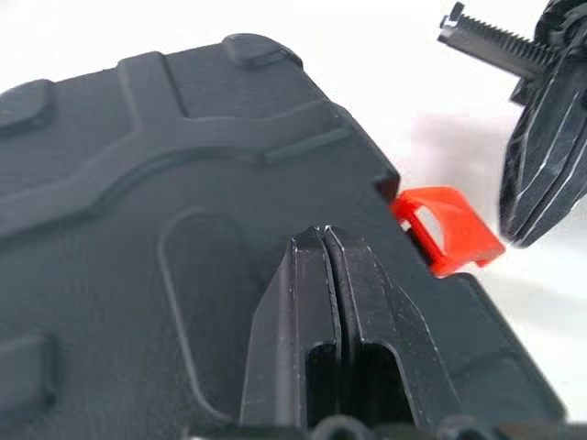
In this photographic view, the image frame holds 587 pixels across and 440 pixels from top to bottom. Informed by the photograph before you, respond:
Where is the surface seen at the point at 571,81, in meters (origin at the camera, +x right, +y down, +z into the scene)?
(0.101, -0.051, 0.128)

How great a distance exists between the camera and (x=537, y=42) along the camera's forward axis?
0.514 feet

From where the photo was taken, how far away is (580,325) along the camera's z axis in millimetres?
144

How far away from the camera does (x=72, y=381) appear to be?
86mm

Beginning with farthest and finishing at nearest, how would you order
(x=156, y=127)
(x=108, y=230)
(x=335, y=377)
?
(x=156, y=127) → (x=108, y=230) → (x=335, y=377)

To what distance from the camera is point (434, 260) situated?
0.358 ft

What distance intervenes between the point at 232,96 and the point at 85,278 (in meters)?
0.083

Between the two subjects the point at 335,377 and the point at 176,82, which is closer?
the point at 335,377

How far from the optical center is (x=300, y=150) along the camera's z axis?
12.5 cm

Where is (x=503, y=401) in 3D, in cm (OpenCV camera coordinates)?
(5.2, 4.4, 8.7)

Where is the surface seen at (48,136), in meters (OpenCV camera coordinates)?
(-0.089, -0.031, 0.129)

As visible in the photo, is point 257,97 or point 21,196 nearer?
point 21,196

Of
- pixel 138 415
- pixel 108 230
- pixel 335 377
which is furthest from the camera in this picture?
pixel 108 230

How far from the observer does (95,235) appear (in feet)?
0.347

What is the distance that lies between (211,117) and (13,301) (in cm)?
8.3

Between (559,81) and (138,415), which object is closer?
(138,415)

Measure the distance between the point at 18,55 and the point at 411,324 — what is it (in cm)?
30.7

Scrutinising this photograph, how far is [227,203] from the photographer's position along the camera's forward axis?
111 mm

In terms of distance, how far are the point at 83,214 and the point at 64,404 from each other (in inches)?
2.08

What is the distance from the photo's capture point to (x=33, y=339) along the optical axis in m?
0.092

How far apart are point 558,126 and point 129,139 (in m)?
0.152

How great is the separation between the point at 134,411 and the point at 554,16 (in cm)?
21.2

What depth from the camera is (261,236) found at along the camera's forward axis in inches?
4.17
